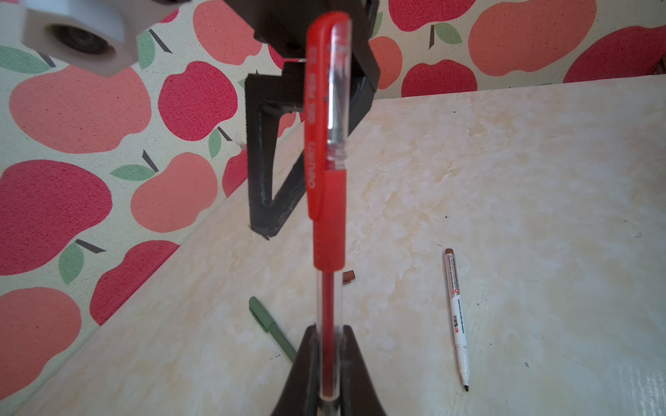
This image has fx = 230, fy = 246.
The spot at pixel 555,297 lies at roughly 0.223m from the camera.
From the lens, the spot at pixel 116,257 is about 0.463m away.
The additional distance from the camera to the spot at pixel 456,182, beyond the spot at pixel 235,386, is 0.085m.
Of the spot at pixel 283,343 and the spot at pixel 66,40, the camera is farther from the spot at pixel 283,343.
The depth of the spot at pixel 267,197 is 0.101m.
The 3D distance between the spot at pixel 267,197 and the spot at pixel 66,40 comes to 0.088m.
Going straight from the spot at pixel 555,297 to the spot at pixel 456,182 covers 0.179m.
